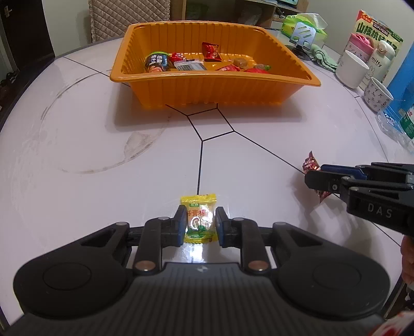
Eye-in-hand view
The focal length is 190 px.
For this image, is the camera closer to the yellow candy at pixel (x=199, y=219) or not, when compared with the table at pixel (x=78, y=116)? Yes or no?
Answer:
Yes.
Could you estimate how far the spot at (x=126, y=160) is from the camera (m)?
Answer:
0.200
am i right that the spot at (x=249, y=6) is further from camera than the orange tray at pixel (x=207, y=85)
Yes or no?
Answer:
Yes.
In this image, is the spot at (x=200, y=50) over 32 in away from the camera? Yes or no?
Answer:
No.
